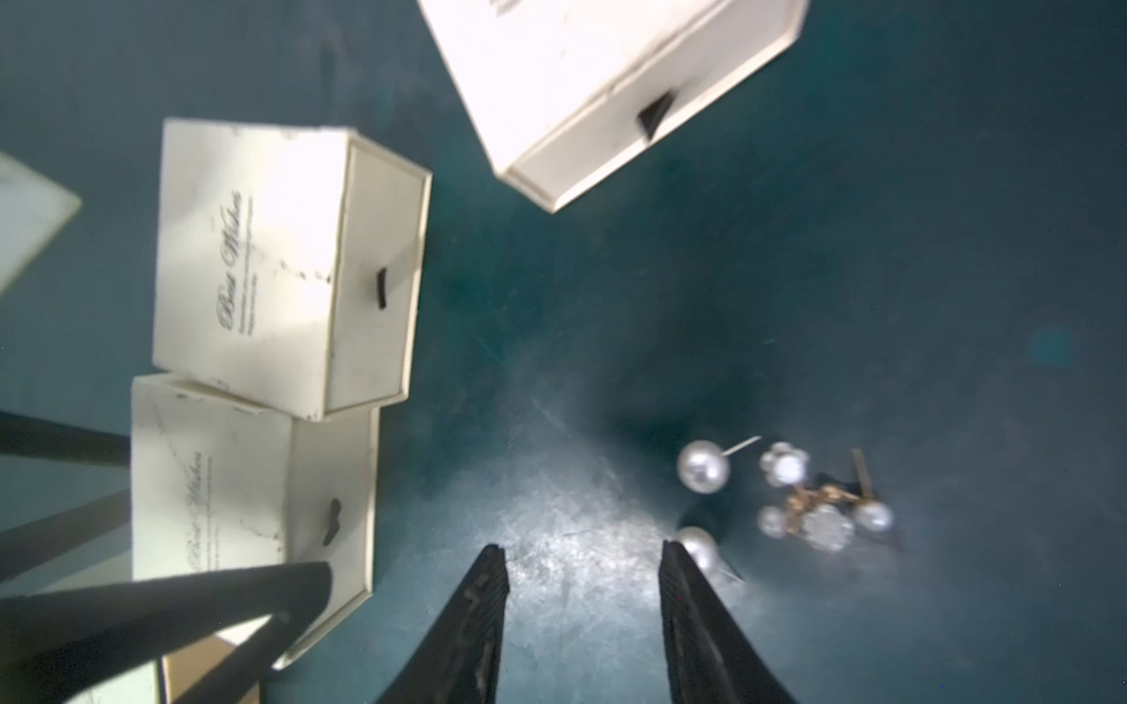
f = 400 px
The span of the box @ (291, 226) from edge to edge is 89 mm.
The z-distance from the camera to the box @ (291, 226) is 119 mm.
